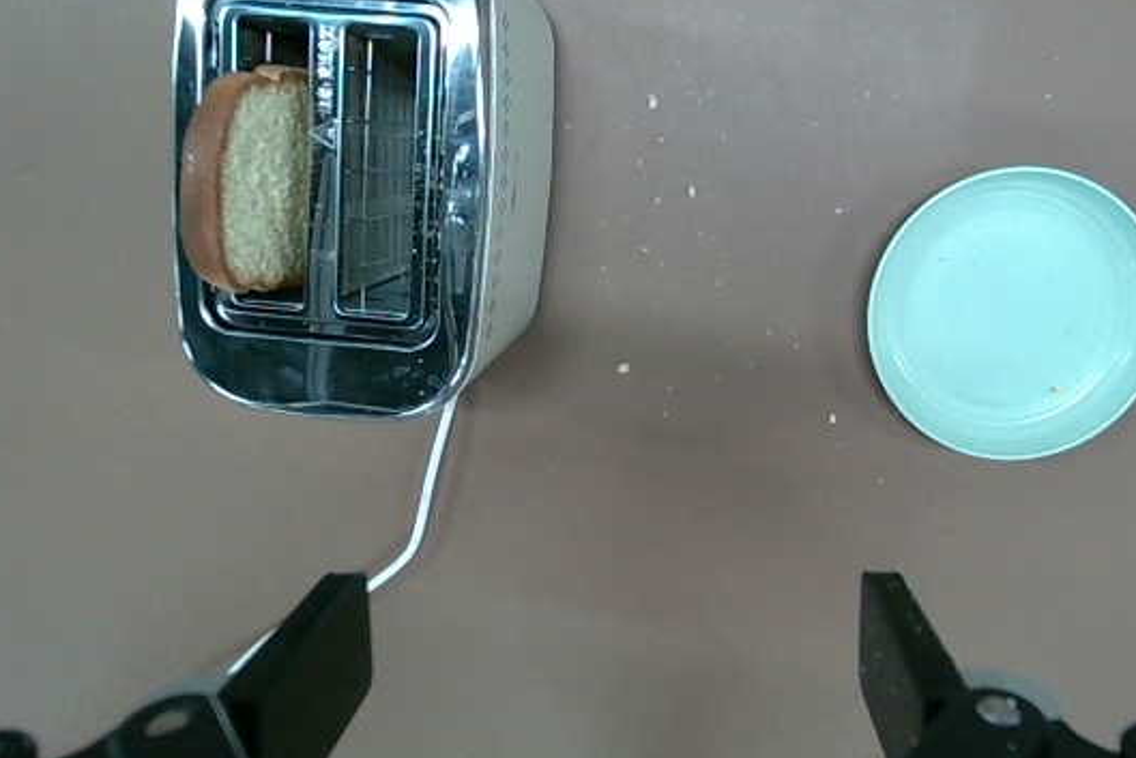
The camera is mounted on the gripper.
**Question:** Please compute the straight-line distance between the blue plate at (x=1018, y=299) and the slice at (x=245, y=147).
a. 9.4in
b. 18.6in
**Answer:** b

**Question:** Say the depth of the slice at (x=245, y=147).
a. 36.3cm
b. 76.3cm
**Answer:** a

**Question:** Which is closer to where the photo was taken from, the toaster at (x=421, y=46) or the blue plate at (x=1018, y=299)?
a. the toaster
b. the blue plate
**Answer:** a

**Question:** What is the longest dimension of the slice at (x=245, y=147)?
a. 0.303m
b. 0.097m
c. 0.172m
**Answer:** b

